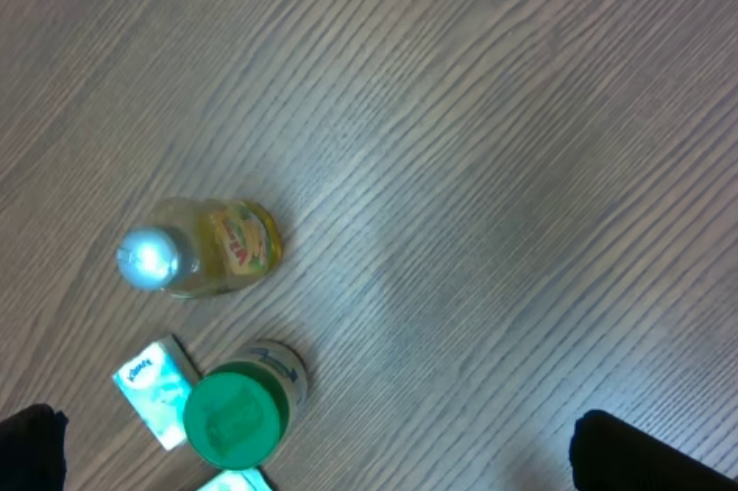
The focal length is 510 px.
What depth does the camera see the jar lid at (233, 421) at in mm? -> 325 millimetres.
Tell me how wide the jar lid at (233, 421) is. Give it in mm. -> 64 millimetres.
